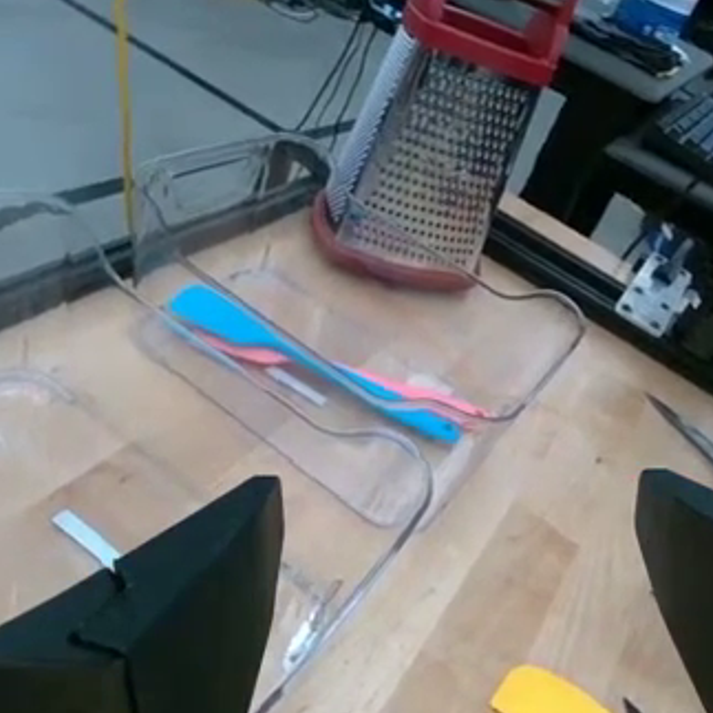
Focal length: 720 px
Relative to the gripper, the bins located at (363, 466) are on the left.
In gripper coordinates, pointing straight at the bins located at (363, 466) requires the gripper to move down.
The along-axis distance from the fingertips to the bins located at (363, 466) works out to 291 mm.
